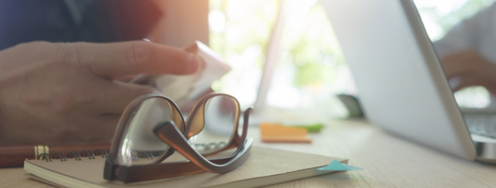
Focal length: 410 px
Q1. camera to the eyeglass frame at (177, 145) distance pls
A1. It's about 32.5 cm away.

